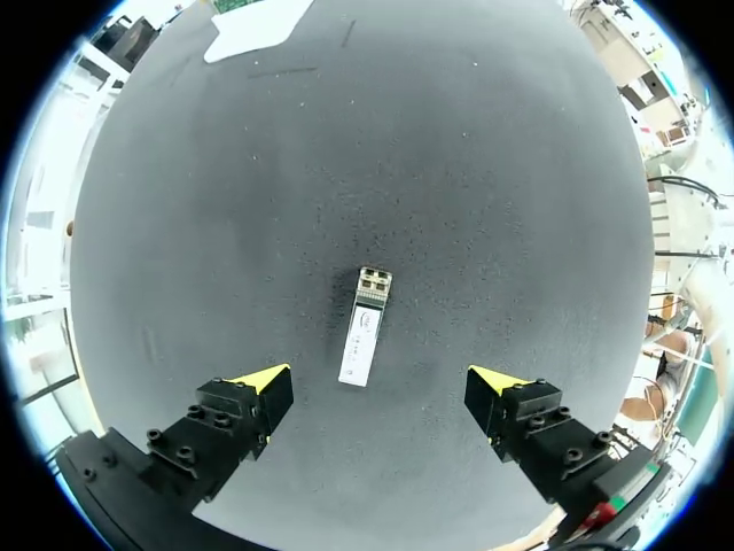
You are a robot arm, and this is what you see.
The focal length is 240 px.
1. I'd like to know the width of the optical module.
14 mm
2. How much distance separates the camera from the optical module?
106 mm
